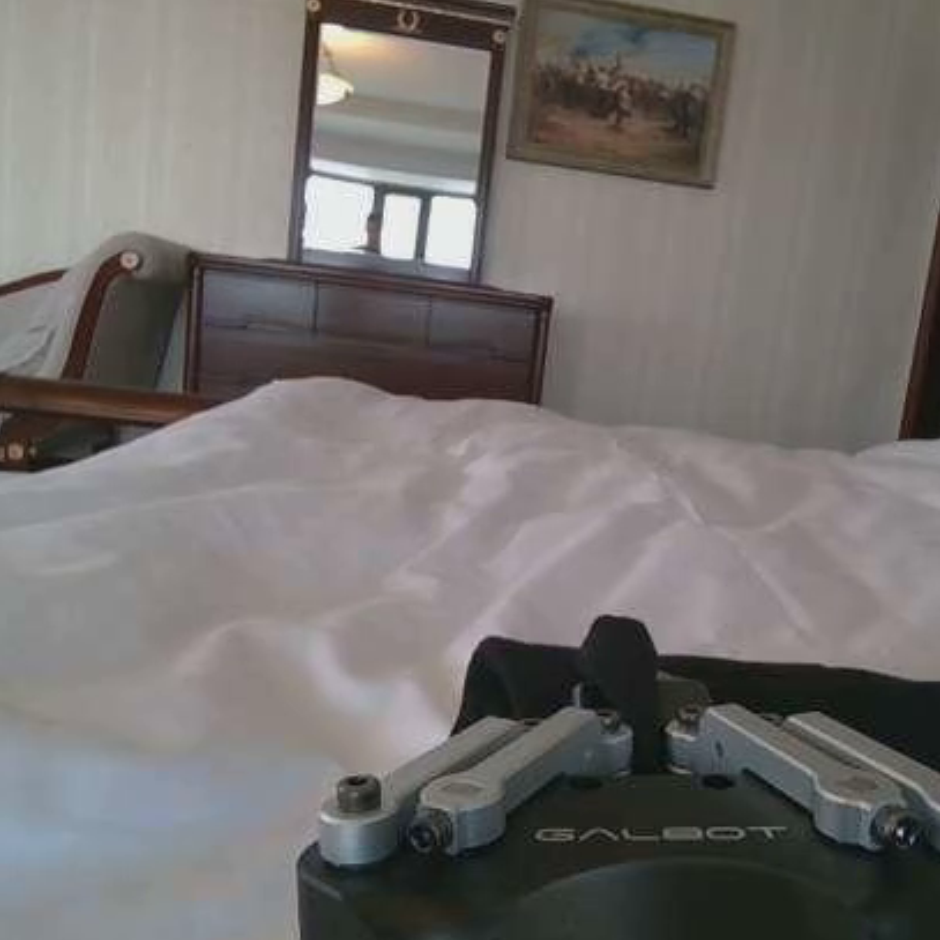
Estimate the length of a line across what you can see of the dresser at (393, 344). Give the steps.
Actual span ≈ 113.2 cm
Opposite edges: (191, 324), (542, 359)
Apparent span = √((542 - 191)² + (359 - 324)²) = 353 px
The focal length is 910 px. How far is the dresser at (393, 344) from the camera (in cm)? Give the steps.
Distance = focal length · actual span / apparent span = 910 · 113.2 / 353 = 291.8 cm
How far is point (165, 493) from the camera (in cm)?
54.5
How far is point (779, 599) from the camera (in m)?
0.54
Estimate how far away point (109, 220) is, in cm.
323.9
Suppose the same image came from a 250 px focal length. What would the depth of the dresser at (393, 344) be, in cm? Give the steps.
Distance = focal length · actual span / apparent span = 250 · 113.2 / 353 = 80.2 cm
